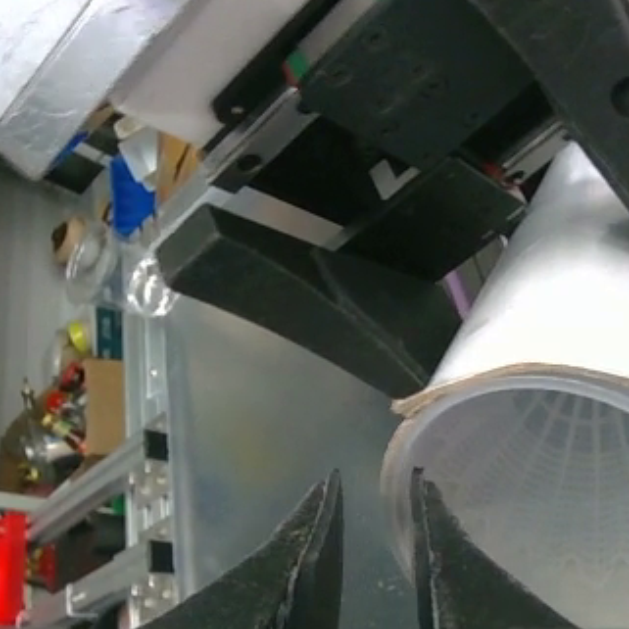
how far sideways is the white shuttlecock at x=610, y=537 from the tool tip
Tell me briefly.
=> Should be 0.047 m right.
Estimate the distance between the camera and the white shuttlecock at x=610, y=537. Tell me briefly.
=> About 0.157 m.
